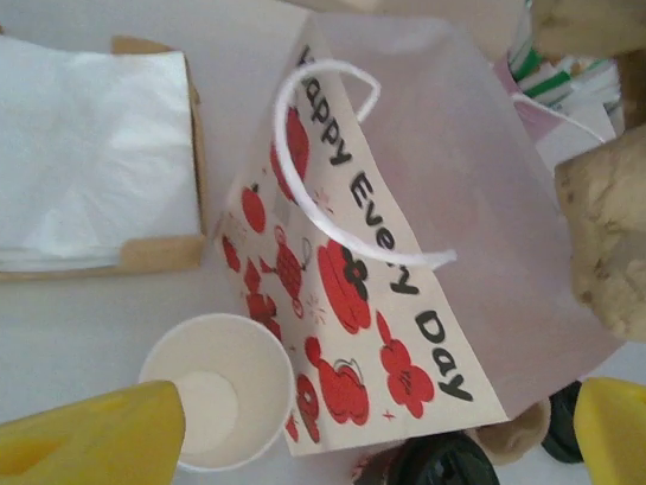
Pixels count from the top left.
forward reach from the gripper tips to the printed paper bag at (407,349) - 11 cm
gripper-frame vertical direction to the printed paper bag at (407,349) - down
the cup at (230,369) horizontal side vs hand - left
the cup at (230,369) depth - 35 cm
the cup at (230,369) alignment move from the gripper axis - left by 11 cm, then down by 18 cm
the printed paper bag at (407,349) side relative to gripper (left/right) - right
